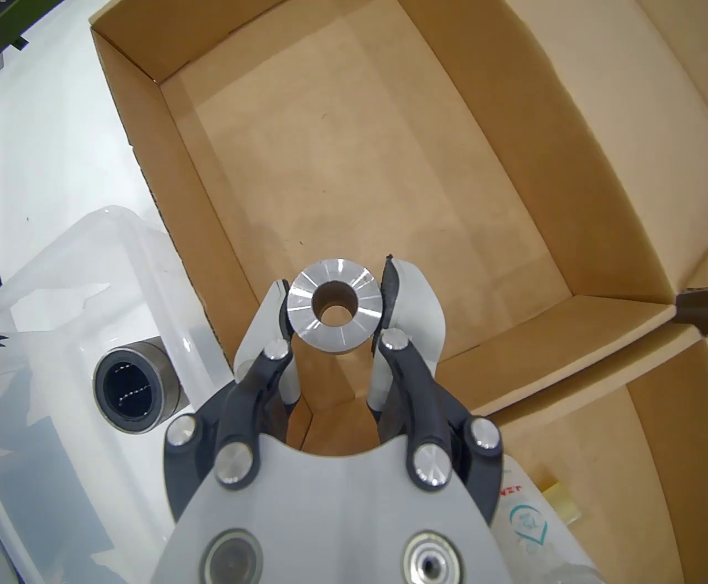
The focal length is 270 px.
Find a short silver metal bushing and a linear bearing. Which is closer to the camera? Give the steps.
Short silver metal bushing: at (301, 301), depth: about 10.8 cm
Linear bearing: at (136, 386), depth: about 16.3 cm
Comparison: 10.8 < 16.3
Answer: short silver metal bushing
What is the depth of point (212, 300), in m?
0.150
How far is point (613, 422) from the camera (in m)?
0.165
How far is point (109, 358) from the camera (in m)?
0.147
